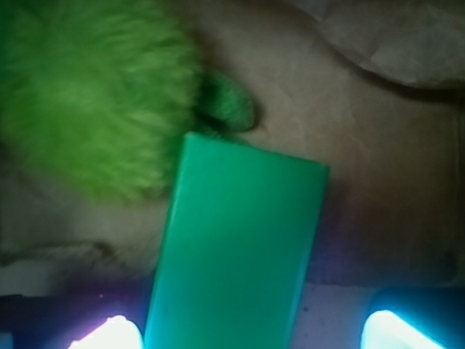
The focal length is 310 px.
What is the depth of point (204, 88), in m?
0.07
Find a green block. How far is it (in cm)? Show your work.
Location: (247, 203)
Edge pixels: (156, 277), (296, 309)
Size in the image = √((296 − 156)² + (309 − 277)²) = 144 px
Real size ≈ 3.0 cm
Distance = focal length × real size ÷ size in the image = 310 × 3.0 ÷ 144 = 6.5 cm
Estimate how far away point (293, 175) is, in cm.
6.1
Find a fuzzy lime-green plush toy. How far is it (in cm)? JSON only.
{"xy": [106, 84], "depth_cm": 5.6}
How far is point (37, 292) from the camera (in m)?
0.08
